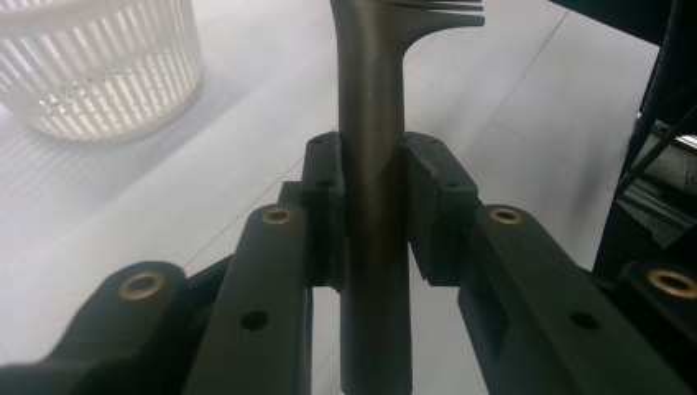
depth of the spot at pixel (355, 91)
(a) 170mm (b) 47mm (c) 89mm
(c) 89mm

Camera-to-spot at pixel (278, 239) range?
(a) 44mm (b) 28mm (c) 112mm (d) 71mm
(d) 71mm

From the camera, how far is the spot at pixel (217, 216)?
(a) 345mm (b) 218mm (c) 546mm
(b) 218mm

Range to the spot at pixel (334, 41)?
(a) 2211mm (b) 328mm (c) 620mm (d) 1171mm
(b) 328mm

